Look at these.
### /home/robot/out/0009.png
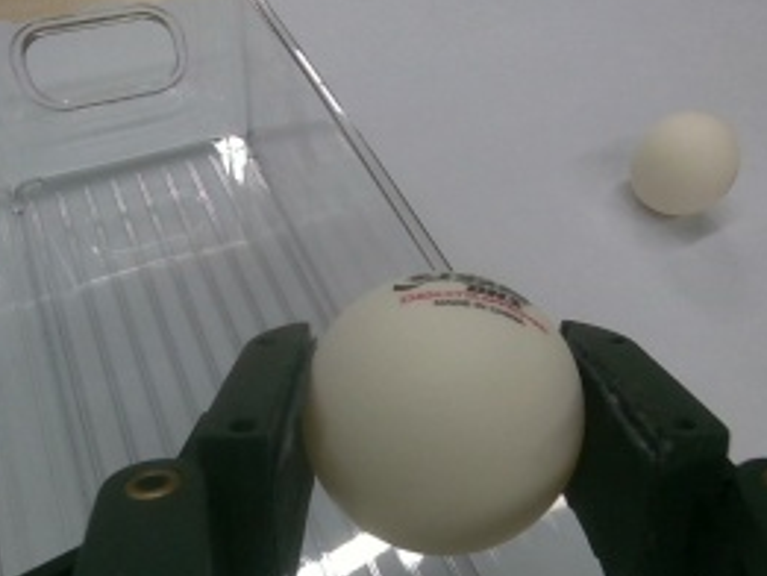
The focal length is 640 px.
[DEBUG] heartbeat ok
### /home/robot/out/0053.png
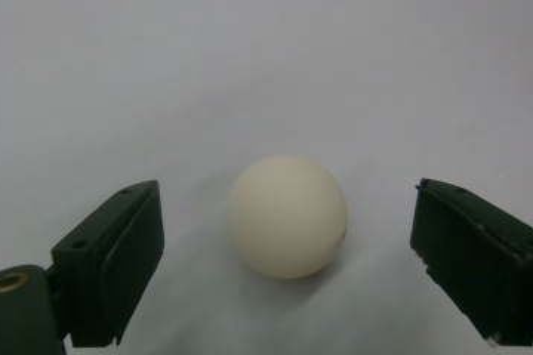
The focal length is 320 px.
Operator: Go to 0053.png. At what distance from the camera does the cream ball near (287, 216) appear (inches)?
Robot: 3.6 inches.
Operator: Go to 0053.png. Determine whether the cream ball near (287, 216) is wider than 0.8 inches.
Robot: Yes.
